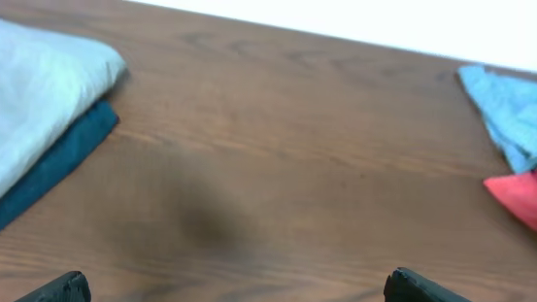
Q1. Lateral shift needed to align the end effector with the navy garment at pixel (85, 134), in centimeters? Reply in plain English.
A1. The left/right gap between the gripper fingers and the navy garment at pixel (85, 134) measures 18.9 centimeters left.

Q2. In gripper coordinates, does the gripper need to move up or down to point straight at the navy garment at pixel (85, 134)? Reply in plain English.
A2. To aim directly at the navy garment at pixel (85, 134), the end effector must shift, in its own frame, down.

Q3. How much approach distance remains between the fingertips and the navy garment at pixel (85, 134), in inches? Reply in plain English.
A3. Ignoring sideways offset, the navy garment at pixel (85, 134) is ahead of the fingertips along the tool axis by 11.8 inches.

